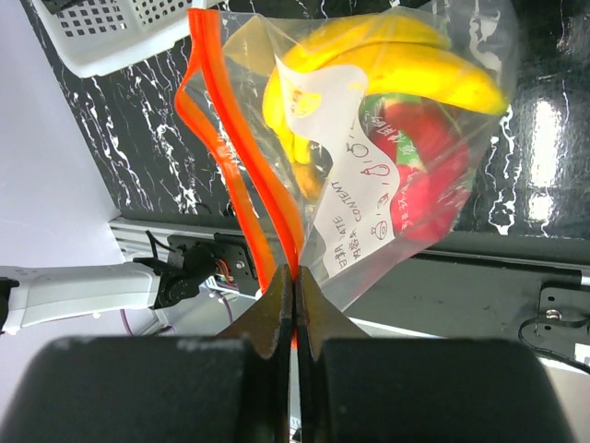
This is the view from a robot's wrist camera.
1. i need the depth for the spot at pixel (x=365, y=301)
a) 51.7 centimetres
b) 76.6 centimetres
a
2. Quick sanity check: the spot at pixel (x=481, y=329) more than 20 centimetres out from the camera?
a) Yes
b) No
a
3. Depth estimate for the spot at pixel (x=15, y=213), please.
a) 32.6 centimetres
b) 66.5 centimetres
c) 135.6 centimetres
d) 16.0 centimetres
b
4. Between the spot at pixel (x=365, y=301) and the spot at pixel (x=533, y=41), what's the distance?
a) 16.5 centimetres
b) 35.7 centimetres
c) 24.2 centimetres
b
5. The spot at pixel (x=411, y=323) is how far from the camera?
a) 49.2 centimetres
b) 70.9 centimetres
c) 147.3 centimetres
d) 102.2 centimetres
a
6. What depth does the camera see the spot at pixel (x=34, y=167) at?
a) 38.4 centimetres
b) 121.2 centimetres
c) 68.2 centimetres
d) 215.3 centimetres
c
